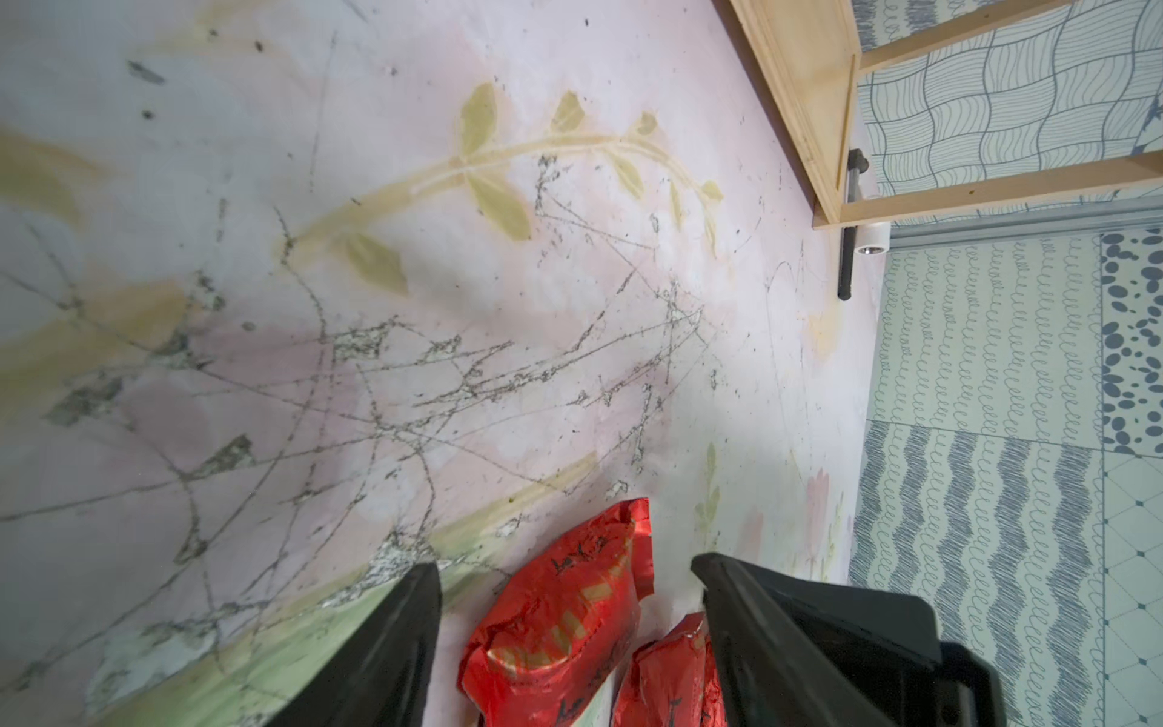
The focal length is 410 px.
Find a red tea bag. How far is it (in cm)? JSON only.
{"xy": [551, 640], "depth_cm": 13.2}
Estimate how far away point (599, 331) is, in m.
0.19
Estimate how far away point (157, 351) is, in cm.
8.6
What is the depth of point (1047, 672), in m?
0.53
